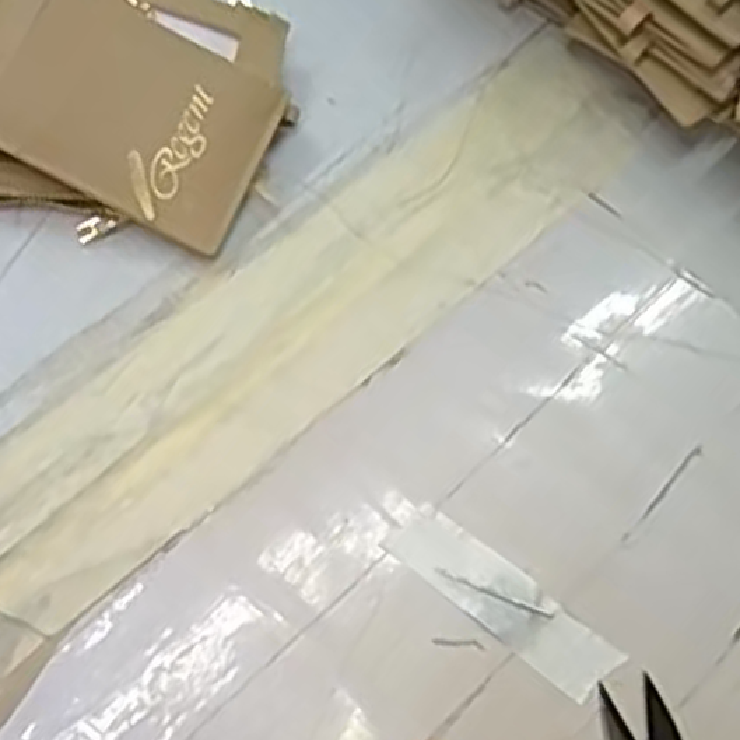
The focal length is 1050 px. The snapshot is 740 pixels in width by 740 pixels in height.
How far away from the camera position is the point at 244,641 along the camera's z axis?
0.350m

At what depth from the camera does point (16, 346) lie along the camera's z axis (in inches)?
14.84

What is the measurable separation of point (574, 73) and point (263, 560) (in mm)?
249

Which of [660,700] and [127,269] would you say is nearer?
[660,700]

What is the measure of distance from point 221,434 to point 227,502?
2.6 centimetres

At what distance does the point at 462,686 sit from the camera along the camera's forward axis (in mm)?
354

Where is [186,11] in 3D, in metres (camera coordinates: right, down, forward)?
(-0.073, -0.140, 0.419)

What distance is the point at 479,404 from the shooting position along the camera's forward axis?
0.397 meters

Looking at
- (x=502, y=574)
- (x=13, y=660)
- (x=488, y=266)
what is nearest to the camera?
(x=13, y=660)

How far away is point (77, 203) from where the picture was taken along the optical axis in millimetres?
403

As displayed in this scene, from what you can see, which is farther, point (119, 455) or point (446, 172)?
point (446, 172)

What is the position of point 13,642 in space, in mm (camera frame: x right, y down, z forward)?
(-120, 92, 336)

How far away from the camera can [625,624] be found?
14.58 inches

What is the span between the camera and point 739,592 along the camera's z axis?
379 mm

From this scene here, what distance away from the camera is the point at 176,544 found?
1.177 ft

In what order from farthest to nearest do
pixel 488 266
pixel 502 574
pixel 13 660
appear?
pixel 488 266, pixel 502 574, pixel 13 660

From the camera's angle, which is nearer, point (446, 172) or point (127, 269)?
point (127, 269)

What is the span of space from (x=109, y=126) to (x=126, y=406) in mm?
105

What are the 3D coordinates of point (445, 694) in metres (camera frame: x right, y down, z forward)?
(0.026, 0.110, 0.352)

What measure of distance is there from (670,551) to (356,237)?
6.57 inches

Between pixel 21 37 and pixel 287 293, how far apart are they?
0.136 metres

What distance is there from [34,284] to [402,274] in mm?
141

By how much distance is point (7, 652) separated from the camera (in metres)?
0.335
